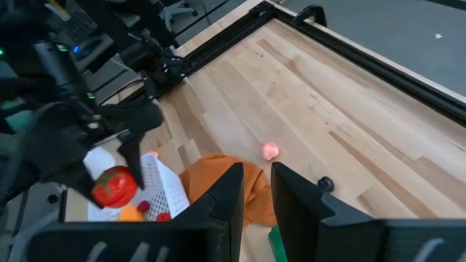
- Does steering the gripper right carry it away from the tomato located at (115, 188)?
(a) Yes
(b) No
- (a)
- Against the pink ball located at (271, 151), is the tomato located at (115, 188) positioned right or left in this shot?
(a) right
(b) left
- (b)
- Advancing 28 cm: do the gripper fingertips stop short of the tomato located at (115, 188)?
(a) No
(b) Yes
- (a)
